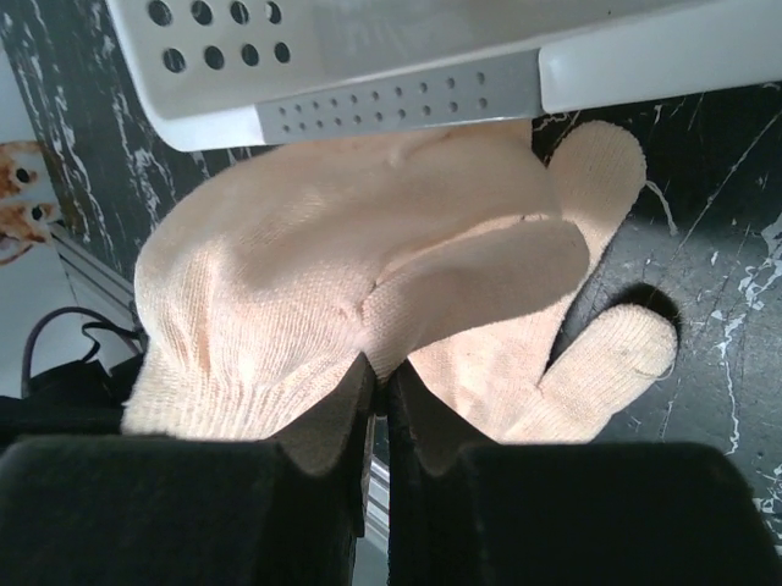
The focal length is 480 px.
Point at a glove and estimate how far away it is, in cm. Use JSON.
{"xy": [321, 253], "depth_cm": 13.4}
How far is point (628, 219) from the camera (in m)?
0.16
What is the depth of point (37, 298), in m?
0.63
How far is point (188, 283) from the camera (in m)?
0.15
